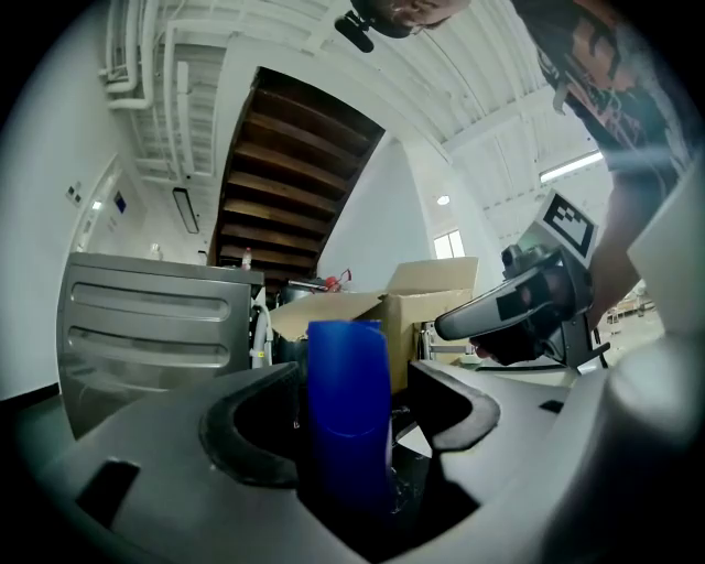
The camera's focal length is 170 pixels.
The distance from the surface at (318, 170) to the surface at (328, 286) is 135.1cm.
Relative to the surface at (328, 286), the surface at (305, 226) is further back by 99.5cm.
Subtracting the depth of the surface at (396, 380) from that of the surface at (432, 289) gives 46.3cm.
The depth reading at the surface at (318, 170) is 146.9cm.
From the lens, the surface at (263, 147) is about 114.8cm away.
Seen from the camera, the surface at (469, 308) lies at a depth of 12.1cm.
